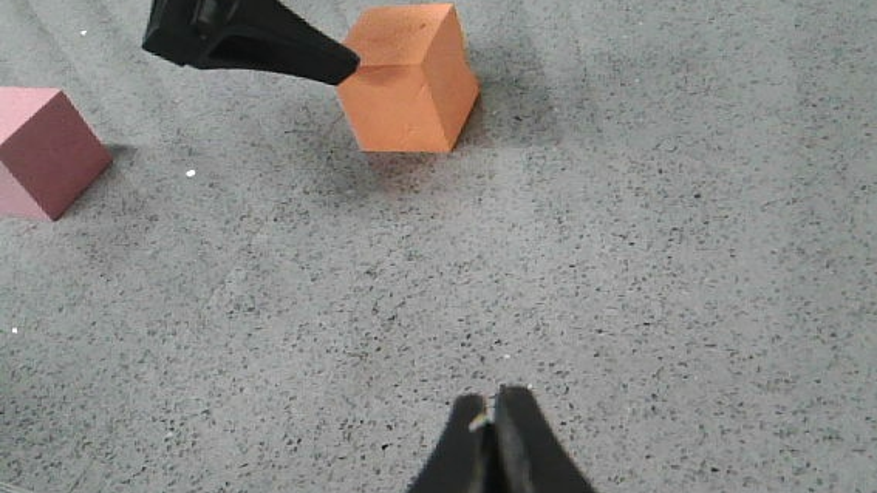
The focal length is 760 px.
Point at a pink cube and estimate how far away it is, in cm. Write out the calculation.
Location: (53, 158)
Endpoints: (55, 88), (55, 218)
Size in the image = 218 - 88 = 130 px
Actual size ≈ 8.1 cm
Depth = focal length · actual size / size in the image = 760 · 8.1 / 130 = 47.4 cm
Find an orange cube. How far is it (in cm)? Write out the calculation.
Location: (407, 101)
Endpoints: (408, 6), (408, 150)
Size in the image = 150 - 6 = 144 px
Actual size ≈ 8.2 cm
Depth = focal length · actual size / size in the image = 760 · 8.2 / 144 = 43.3 cm
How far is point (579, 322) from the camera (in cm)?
34.0
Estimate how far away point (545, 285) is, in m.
0.359
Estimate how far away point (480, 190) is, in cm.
41.5
